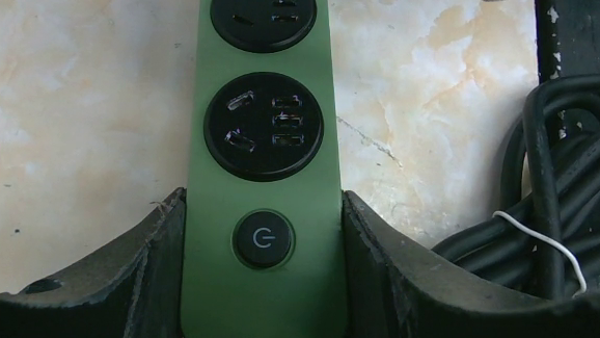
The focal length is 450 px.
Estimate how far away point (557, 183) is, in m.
0.15
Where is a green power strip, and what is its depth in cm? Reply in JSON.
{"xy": [263, 310], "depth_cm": 11.6}
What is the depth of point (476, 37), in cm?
20.4
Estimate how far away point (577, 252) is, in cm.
14.7
